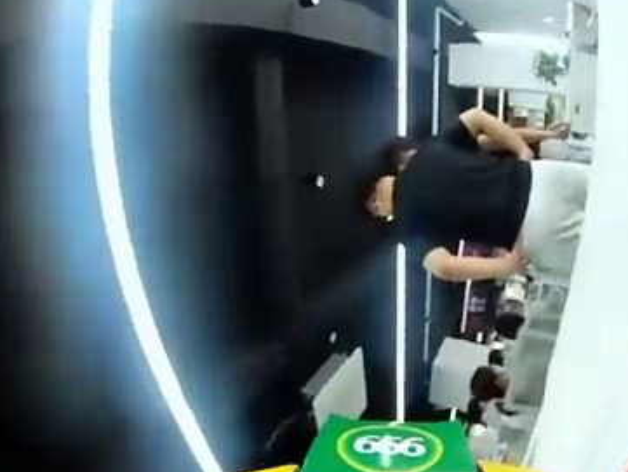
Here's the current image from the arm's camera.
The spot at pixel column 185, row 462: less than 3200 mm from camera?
Yes

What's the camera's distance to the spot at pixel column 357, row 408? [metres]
3.803 m

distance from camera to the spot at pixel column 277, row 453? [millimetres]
3062 mm

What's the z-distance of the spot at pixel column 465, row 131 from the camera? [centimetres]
152.8 cm

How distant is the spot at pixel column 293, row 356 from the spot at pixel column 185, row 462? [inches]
53.7 in

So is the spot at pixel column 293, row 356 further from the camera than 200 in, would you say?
No

